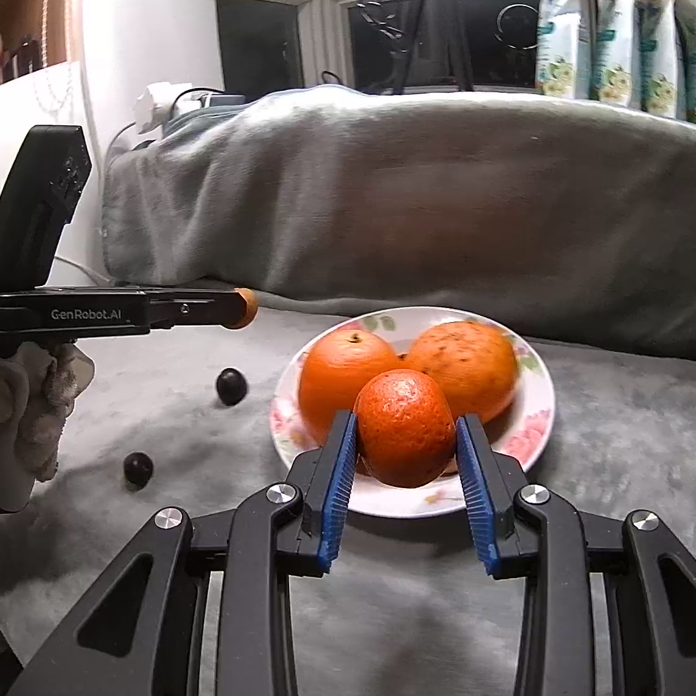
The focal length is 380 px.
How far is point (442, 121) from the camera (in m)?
0.240
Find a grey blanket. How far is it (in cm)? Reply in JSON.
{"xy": [408, 640], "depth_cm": 12.9}
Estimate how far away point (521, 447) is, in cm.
19.4
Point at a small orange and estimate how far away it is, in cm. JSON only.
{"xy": [405, 422], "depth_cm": 11.4}
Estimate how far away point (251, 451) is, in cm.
23.2
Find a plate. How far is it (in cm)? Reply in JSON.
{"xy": [520, 433], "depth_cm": 20.5}
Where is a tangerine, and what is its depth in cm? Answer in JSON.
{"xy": [344, 358], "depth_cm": 18.8}
